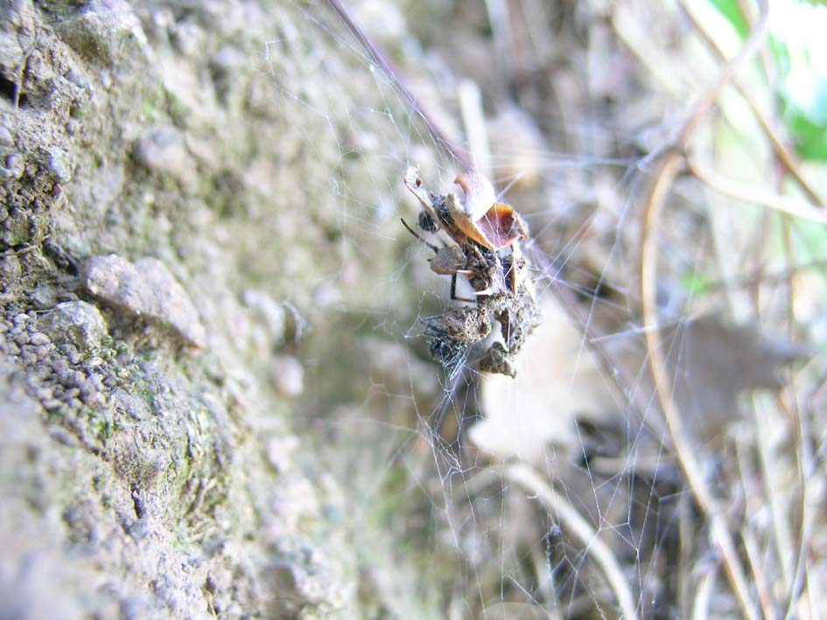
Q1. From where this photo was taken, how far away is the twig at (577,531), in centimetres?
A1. 9.8 centimetres

